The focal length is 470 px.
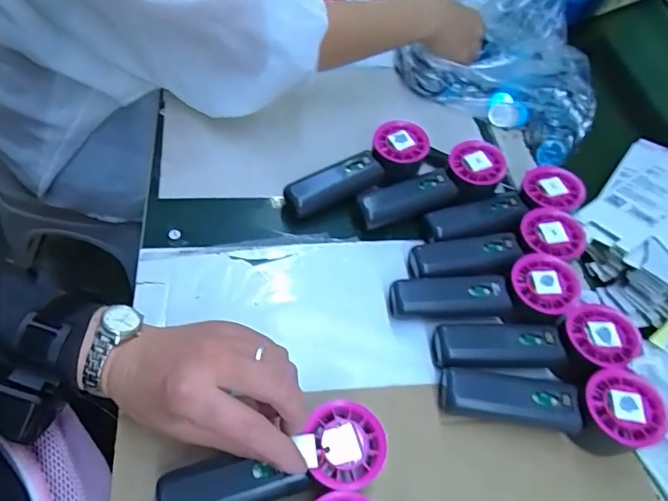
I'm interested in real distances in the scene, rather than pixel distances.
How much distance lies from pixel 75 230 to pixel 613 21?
3.231ft

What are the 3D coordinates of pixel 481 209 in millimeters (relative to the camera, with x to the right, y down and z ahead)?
(146, -41, 489)

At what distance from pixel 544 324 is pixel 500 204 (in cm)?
13.0

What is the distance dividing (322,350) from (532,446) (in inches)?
7.21

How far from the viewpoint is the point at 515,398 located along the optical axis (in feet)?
1.26

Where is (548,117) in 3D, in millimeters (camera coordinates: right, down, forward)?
(259, -162, 602)

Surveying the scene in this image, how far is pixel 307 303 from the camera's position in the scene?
44.2 cm

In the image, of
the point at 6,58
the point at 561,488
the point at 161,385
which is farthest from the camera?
the point at 6,58

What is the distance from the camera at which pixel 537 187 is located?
1.621 ft

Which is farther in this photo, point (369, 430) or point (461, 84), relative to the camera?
point (461, 84)

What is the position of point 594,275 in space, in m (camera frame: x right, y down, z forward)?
(0.267, 0.026, 0.516)

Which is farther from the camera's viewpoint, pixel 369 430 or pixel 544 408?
pixel 544 408

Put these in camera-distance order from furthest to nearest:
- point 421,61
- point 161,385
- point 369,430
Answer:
point 421,61
point 369,430
point 161,385

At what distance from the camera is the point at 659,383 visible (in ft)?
1.28

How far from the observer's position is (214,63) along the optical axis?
464mm

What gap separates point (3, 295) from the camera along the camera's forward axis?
0.31 meters

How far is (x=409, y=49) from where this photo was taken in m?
0.61

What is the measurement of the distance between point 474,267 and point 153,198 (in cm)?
32.2

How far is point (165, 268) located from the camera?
43.1 cm

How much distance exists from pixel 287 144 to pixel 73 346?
0.36 m

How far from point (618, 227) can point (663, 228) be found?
0.04 meters

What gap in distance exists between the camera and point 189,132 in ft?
1.80

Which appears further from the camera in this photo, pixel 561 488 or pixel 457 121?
pixel 457 121
